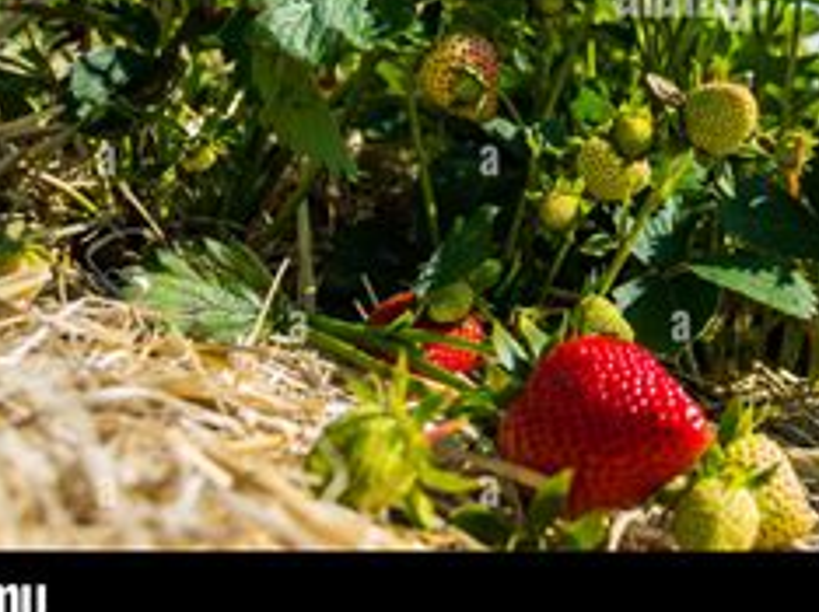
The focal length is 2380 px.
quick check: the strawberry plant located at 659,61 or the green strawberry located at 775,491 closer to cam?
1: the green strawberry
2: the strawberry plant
1
